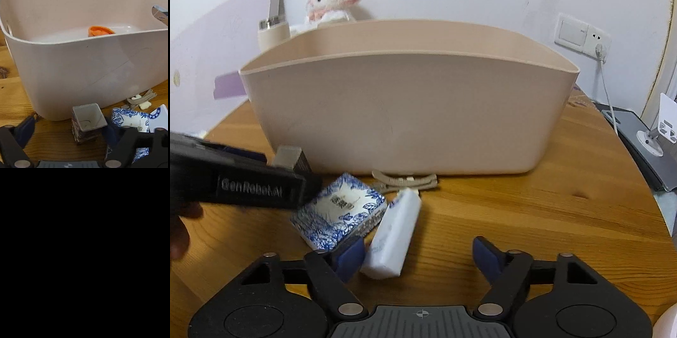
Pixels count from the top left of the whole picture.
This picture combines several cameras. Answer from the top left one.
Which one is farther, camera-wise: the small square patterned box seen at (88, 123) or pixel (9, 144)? The small square patterned box seen at (88, 123) is the more distant one.
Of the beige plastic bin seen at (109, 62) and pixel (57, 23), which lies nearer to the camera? The beige plastic bin seen at (109, 62) is closer to the camera.
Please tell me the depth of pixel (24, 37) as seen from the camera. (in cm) 26 cm or so.
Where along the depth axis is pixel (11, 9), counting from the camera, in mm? Somewhere near 203 mm.
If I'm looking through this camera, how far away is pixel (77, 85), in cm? Close to 12 cm.
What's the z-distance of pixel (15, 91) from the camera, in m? Roughly 0.20 m.
